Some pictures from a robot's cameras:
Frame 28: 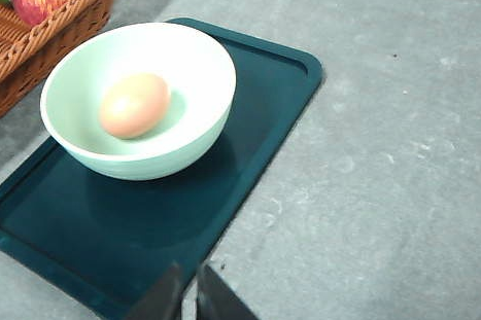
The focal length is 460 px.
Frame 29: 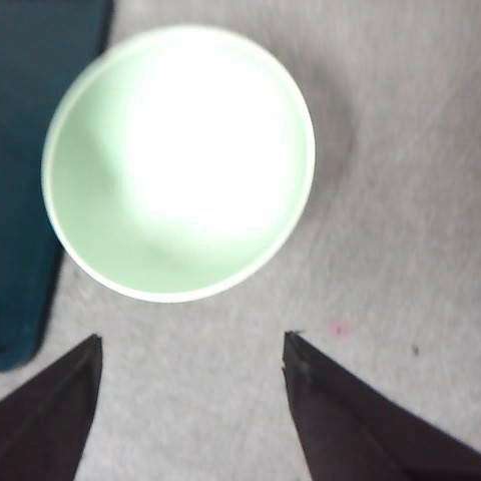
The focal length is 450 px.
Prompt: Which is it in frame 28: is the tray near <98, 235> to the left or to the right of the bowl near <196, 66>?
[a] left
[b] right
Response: a

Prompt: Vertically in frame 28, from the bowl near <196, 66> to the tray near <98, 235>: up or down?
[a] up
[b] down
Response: b

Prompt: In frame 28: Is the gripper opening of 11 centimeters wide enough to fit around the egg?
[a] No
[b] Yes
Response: b

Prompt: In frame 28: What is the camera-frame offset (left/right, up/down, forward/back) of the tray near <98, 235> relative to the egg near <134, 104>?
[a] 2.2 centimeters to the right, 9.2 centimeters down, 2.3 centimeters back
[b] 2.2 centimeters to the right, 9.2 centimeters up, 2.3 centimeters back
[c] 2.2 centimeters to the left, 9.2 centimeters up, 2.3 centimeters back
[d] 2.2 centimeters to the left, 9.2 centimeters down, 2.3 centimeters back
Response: d

